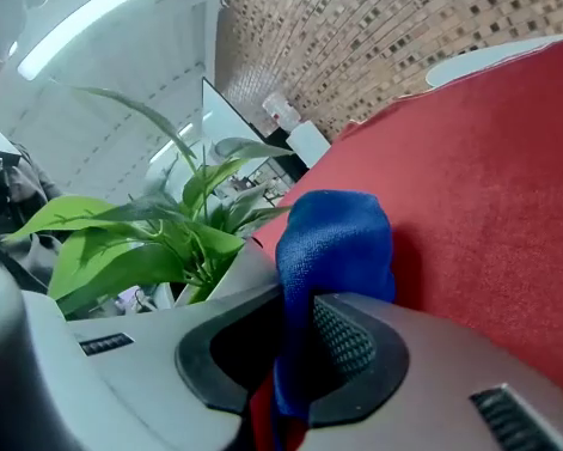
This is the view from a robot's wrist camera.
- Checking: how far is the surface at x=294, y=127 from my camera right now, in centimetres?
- Roughly 197.7 cm.
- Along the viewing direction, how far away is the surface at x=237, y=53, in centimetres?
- Roughly 174.7 cm from the viewpoint.
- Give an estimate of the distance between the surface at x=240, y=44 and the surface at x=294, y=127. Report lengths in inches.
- Roughly 51.6 in.
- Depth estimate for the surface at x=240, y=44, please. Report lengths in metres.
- About 1.575 m.
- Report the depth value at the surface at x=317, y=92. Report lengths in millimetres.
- About 1551 mm.
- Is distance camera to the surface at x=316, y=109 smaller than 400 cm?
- yes
